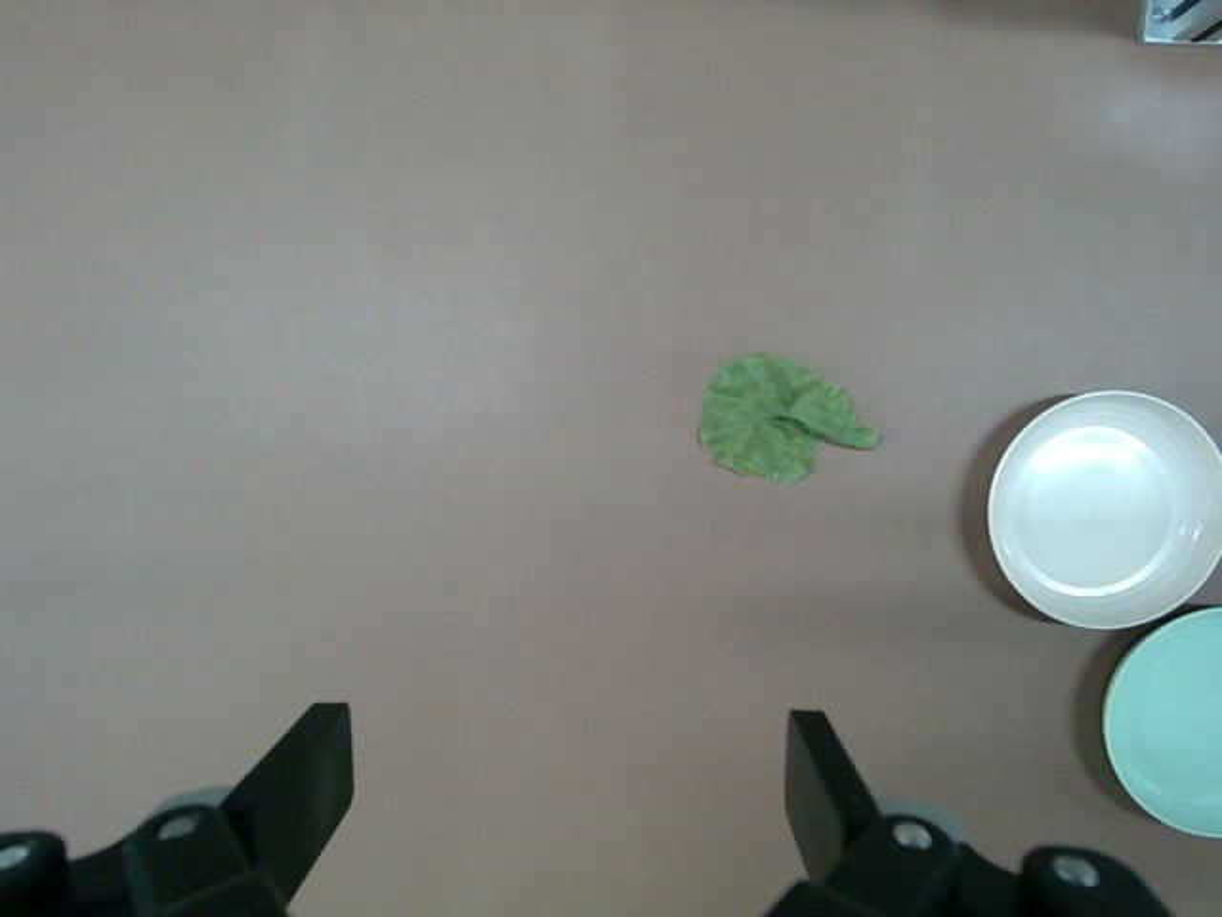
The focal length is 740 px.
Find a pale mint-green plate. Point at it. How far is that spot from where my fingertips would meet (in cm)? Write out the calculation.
Where the fingertips would meet: pixel (570, 746), depth ≈ 16.4 cm
Pale mint-green plate: pixel (1165, 696), depth ≈ 63.0 cm
Forward = object depth − fingertip depth = 63.0 − 16.4 = 46.6 cm
Right of the fingertips ≈ 48.1 cm
Down from the fingertips ≈ 13.5 cm
Straight-line distance = √(forward² + right² + down²) = √(46.6² + 48.1² + 13.5²) = 68.3 cm
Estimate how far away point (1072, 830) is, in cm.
64.8
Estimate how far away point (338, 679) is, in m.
0.660
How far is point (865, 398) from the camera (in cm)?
63.0
